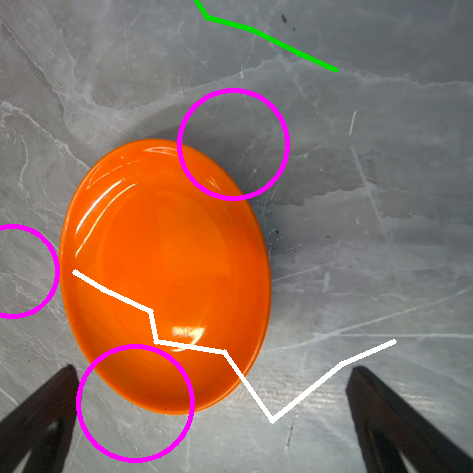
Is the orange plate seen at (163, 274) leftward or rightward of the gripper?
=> left
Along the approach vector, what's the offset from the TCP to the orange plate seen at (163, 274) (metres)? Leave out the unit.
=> 0.088
